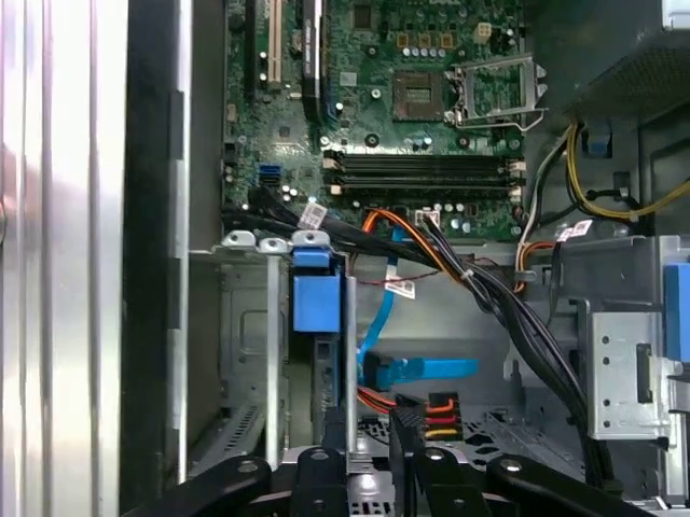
Prompt: Distance, pixel (214, 280) to pixel (483, 445)? Answer in metres. A rough figure will do. Number only.
Response: 0.23

Prompt: Depth-wise, which is further back, pixel (185, 239) or pixel (496, 78)?
Response: pixel (496, 78)

Prompt: How far is pixel (79, 425) located from pixel (436, 464)? Answer in metres. A rough figure will do. Number only.
Response: 0.36

